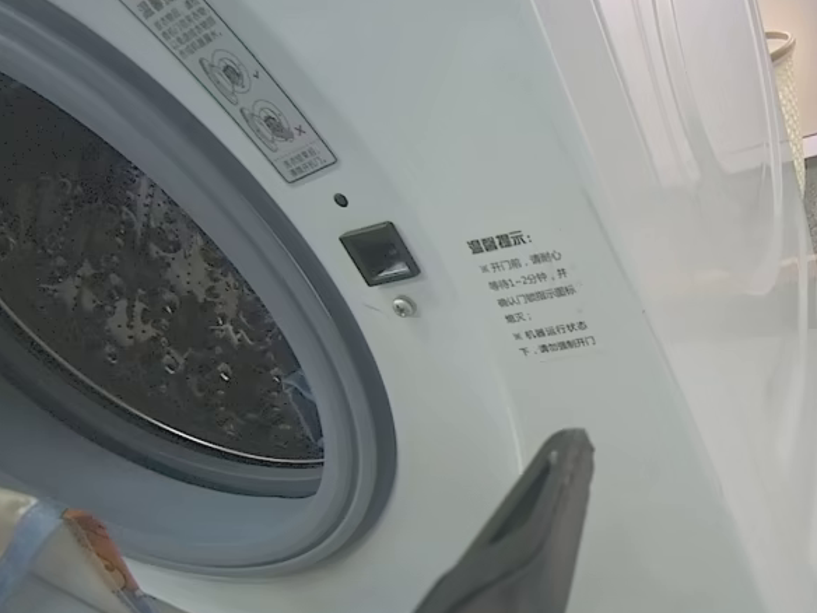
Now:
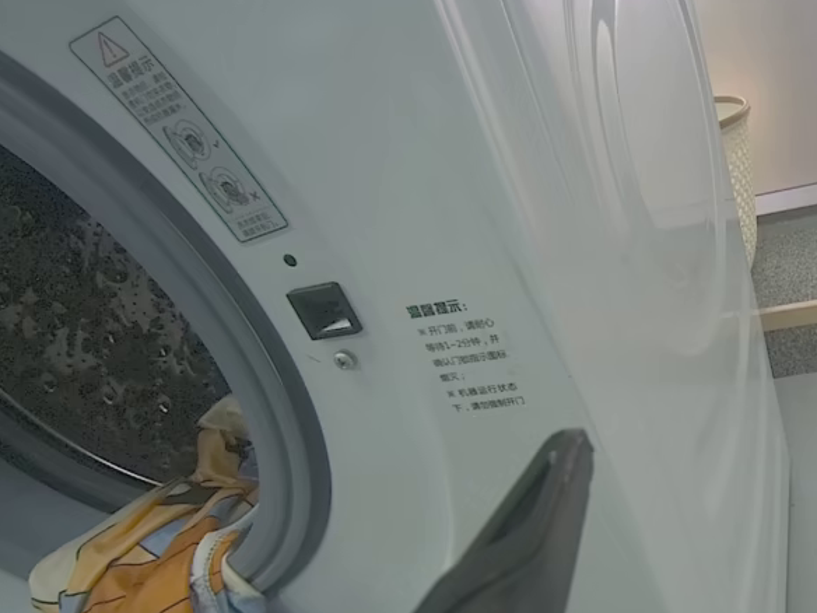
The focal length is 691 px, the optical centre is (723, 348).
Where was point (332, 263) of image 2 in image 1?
[386, 198]
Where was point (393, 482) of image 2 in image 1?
[461, 435]
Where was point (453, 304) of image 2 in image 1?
[517, 236]
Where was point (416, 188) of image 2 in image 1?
[470, 107]
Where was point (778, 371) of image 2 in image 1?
out of view
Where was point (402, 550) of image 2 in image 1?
[473, 506]
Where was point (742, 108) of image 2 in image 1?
[787, 43]
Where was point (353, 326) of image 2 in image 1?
[410, 270]
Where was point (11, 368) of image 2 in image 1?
[75, 340]
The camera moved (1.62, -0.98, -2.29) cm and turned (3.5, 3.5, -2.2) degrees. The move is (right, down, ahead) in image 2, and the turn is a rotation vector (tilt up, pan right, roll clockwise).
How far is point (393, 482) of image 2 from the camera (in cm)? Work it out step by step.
Same point in image 1: (461, 435)
Lens distortion: small
Without the rotation = (461, 435) rotated by (-3.5, -3.5, 2.2) degrees = (405, 470)
Disparity in x = 405 - 393 = 12 px
Pixels from centre = 405 - 723 = -318 px
Depth = (focal length * move right - pixels from centre * move ahead) / disparity = (691 * 1.62 - (-318) * (-2.29)) / 12 = (1119.42 - 728.22) / 12 = 391.2 / 12 = 32.6 cm
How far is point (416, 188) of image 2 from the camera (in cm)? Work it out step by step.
Same point in image 1: (470, 107)
Lens distortion: small
Without the rotation = (470, 107) rotated by (-3.5, -3.5, 2.2) degrees = (435, 138)
Disparity in y = 138 - 188 = -50 px
Pixels from centre = 138 - 348 = -210 px
Depth = (focal length * move down - pixels from centre * move ahead) / disparity = (691 * (-0.98) - (-210) * (-2.29)) / (-50) = (-677.18 - 480.9) / (-50) = -1158.08 / (-50) = 23.2 cm
